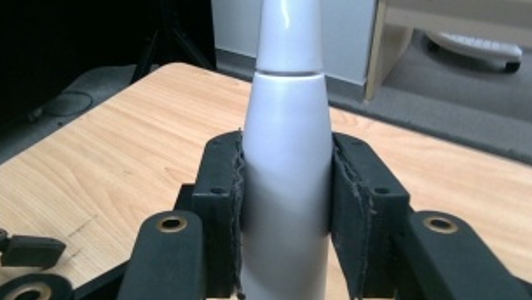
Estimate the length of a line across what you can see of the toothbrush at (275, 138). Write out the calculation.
True size ≈ 2.1 cm
Edges: (243, 138), (330, 140)
Size in pixels = √((330 − 243)² + (140 − 138)²) = 87 px
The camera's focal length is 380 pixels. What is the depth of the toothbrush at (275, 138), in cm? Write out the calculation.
Depth = focal length × true size ÷ size in pixels = 380 × 2.1 ÷ 87 = 9.2 cm
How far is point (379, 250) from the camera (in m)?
0.075
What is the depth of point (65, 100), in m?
1.653
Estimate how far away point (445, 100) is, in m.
1.438
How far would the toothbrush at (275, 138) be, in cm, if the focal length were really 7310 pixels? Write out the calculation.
Depth = focal length × true size ÷ size in pixels = 7310 × 2.1 ÷ 87 = 176.4 cm
